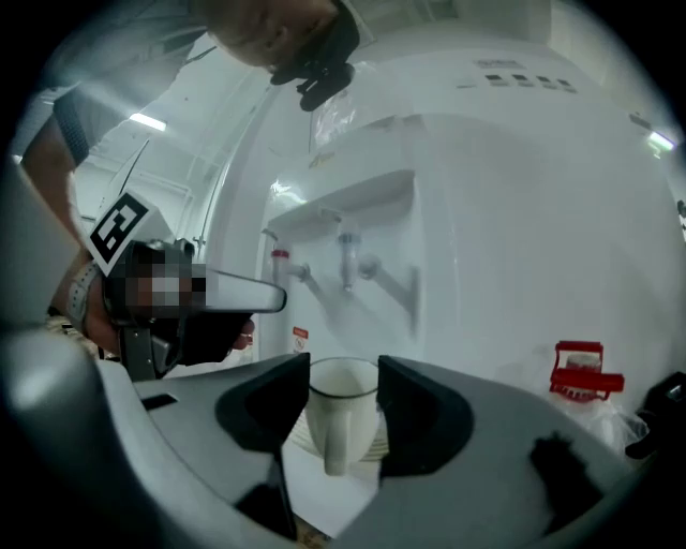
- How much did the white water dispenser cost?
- Can't tell from the photo.
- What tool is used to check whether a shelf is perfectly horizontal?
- A spirit level.
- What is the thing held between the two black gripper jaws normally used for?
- It is a cup, normally used for drinking beverages.
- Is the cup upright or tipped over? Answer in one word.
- Upright
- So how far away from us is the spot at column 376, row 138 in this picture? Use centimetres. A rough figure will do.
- About 16 centimeters.
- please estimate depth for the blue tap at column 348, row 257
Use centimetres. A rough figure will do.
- About 14 centimeters.
